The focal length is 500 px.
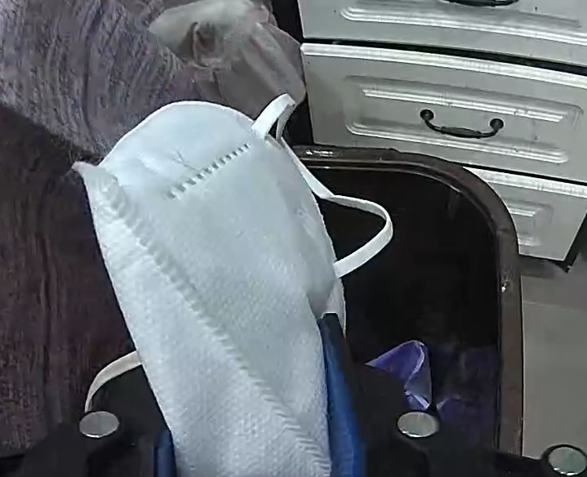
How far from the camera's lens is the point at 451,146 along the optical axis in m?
0.657

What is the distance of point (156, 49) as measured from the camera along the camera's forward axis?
0.848ft

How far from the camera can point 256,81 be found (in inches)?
25.19

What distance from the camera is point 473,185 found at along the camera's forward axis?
0.279 m

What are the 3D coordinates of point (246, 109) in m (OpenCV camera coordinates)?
(-0.064, -0.176, 0.671)

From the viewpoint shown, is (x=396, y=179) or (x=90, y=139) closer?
(x=90, y=139)

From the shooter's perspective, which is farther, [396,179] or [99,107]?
[396,179]

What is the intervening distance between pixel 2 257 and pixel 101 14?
0.437 feet

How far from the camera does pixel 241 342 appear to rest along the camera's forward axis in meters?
0.083

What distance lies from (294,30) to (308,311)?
1.928ft

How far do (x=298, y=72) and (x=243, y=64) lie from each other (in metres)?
0.073

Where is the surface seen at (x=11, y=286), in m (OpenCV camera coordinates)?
(-0.110, 0.020, 0.175)

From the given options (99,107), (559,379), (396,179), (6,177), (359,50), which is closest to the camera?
(6,177)

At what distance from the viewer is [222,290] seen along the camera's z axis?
8.3cm

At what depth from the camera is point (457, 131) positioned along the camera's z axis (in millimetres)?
624

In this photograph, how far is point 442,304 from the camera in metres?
0.352
